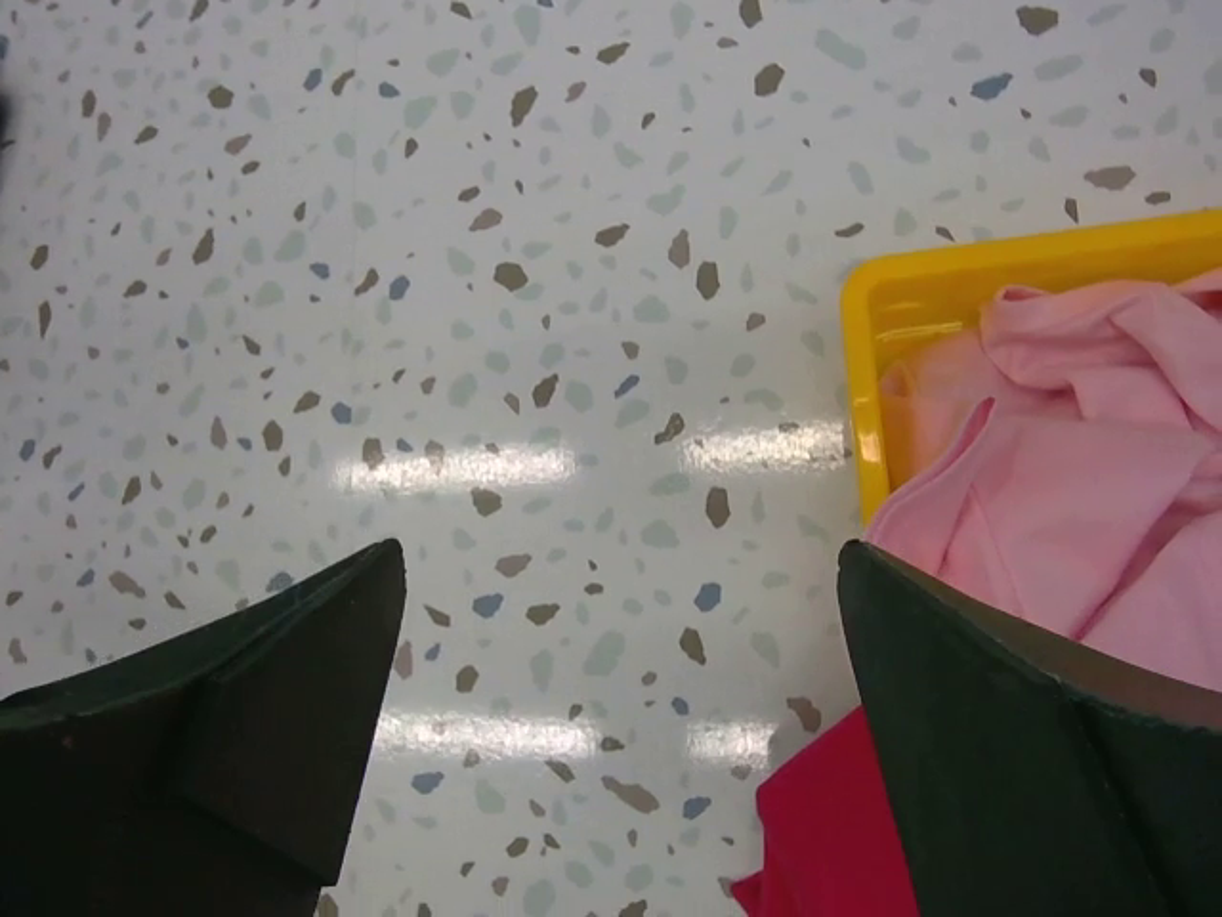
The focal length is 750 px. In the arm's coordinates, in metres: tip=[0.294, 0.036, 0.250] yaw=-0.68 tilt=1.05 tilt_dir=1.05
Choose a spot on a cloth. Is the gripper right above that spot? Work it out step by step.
Cloth: at (1054, 430)
Spot straight below the gripper: (749, 575)
Gap right in the image ~ 0.126 m
Gap up in the image ~ 0.054 m
Image right, in the arm's axes = (cos(yaw), sin(yaw)) = (cos(-0.68), sin(-0.68)) = (0.778, -0.629)
Image up, in the arm's axes = (-sin(yaw), cos(yaw)) = (0.629, 0.778)
Move = gap right * image right + gap up * image up = 0.126 * (0.778, -0.629) + 0.054 * (0.629, 0.778) = (0.132, -0.037) m
Goal = tip + move = (0.294, 0.036) + (0.132, -0.037) = (0.426, -0.001) m
Length of the move = sqrt(0.132**2 + (-0.037)**2) = 0.137 m
Lined up (within 0.02 m)? 0.137 >= 0.02, so no
